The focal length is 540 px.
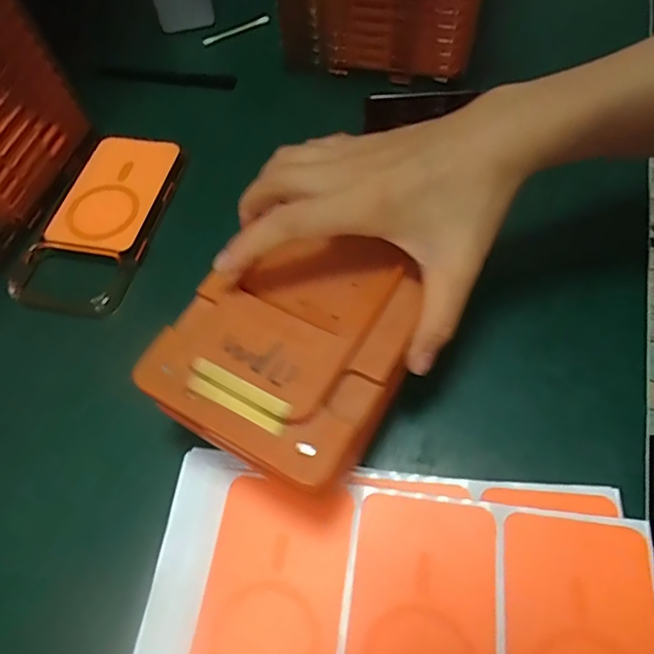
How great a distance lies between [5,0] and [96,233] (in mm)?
163

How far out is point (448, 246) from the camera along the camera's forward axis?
25.7 cm

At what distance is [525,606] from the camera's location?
0.849ft

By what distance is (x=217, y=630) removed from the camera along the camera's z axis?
0.260 metres

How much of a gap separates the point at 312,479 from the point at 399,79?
0.366 m

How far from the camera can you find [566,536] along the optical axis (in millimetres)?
273

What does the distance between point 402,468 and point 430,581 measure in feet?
0.193

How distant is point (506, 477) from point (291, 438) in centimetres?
12.5

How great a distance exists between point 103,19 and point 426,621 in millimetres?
592

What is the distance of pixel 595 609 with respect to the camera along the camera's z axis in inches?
10.06

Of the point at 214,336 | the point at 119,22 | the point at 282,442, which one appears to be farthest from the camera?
the point at 119,22

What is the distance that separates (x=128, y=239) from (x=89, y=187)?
69 millimetres

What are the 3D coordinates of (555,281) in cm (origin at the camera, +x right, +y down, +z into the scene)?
(15.9, -3.2, 37.3)

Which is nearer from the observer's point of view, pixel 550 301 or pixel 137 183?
pixel 550 301

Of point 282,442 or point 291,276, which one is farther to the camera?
point 291,276

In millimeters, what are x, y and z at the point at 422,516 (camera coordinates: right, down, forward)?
(50, 100, 281)

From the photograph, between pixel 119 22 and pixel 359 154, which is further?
pixel 119 22

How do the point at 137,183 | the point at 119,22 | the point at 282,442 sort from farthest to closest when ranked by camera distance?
the point at 119,22 → the point at 137,183 → the point at 282,442

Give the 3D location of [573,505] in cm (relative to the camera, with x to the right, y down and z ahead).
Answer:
(12.9, 9.4, 28.1)

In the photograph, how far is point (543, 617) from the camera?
0.838ft

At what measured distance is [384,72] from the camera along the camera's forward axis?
18.29 inches

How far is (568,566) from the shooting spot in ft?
0.873

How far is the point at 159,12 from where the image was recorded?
52.3cm
